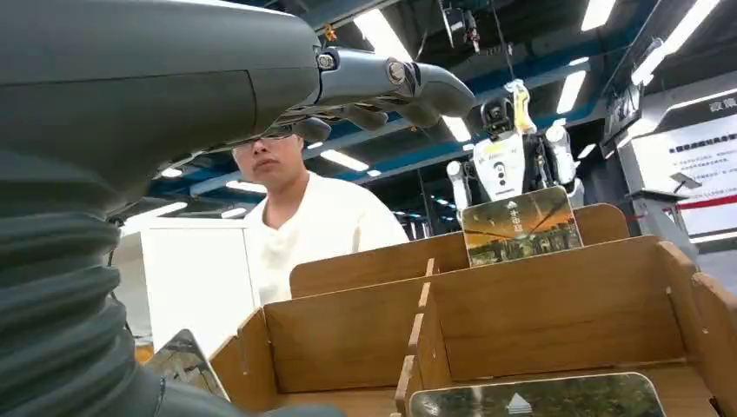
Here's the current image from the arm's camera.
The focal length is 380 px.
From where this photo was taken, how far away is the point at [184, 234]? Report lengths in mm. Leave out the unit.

571

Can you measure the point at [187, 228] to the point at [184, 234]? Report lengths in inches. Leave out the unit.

0.5

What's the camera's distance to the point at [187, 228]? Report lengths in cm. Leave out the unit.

57.7

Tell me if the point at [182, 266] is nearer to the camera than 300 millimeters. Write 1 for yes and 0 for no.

0

